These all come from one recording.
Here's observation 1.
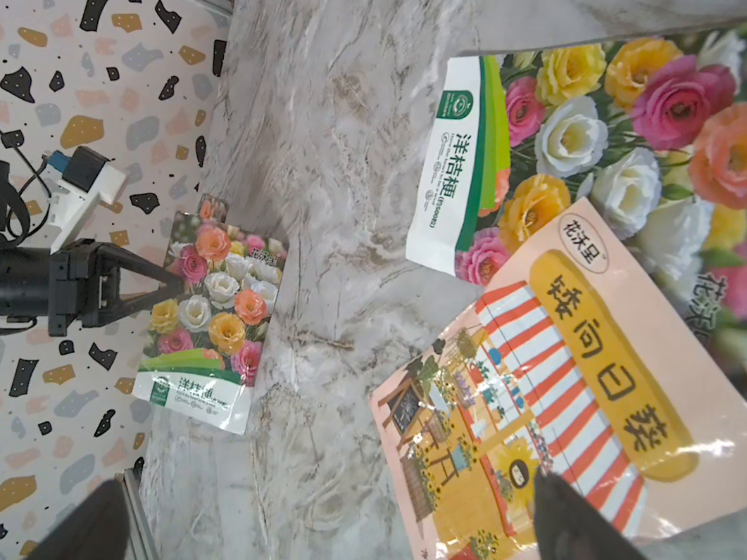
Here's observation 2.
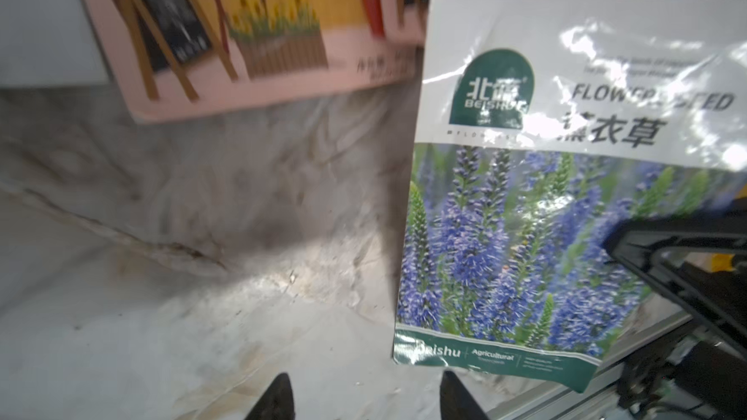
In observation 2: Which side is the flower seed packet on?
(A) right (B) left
A
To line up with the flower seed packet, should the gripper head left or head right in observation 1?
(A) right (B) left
A
